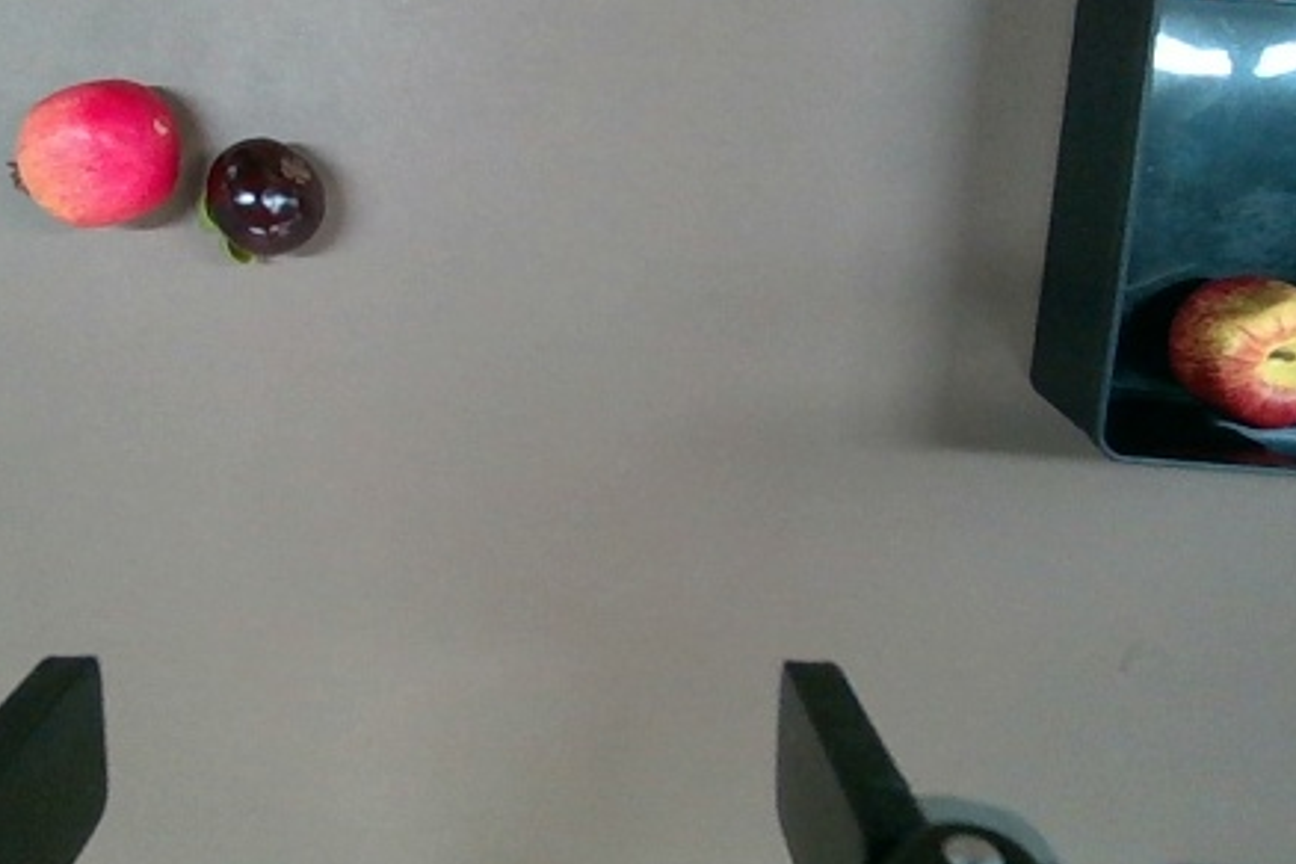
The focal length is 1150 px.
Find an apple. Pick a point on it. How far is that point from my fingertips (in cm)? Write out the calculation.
Where the fingertips would meet: at (440, 721), depth ≈ 16.4 cm
Apple: at (1256, 347), depth ≈ 53.7 cm
Forward = object depth − fingertip depth = 53.7 − 16.4 = 37.3 cm
Right of the fingertips ≈ 36.1 cm
Down from the fingertips ≈ -3.4 cm
Straight-line distance = √(forward² + right² + down²) = √(37.3² + 36.1² + (-3.4)²) = 52.0 cm
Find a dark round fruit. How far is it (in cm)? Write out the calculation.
Location: (261, 202)
Edges: (221, 153), (307, 239)
Size in pixels = √((307 − 221)² + (239 − 153)²) = 122 px
True size ≈ 6.0 cm
Distance from the camera = focal length × true size ÷ size in pixels = 1150 × 6.0 ÷ 122 = 56.6 cm
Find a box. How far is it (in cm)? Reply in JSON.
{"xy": [1256, 105], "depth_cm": 59.2}
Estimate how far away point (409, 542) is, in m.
0.640
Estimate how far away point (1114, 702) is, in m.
0.631
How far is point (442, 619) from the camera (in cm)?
64.4
